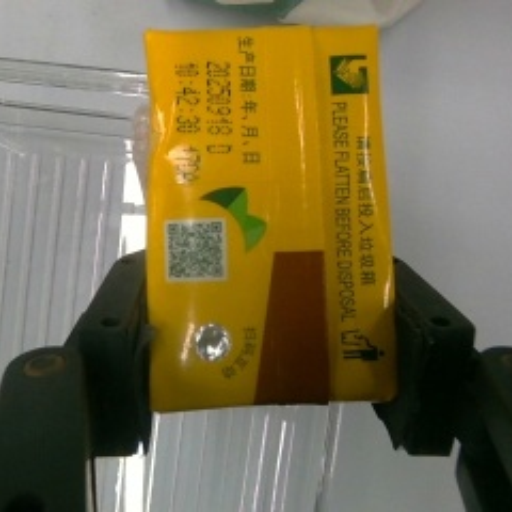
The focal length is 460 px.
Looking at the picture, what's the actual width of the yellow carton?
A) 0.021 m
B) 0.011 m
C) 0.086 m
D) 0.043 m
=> D
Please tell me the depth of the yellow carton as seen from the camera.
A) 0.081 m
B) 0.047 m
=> A
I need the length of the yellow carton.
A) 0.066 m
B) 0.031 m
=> A
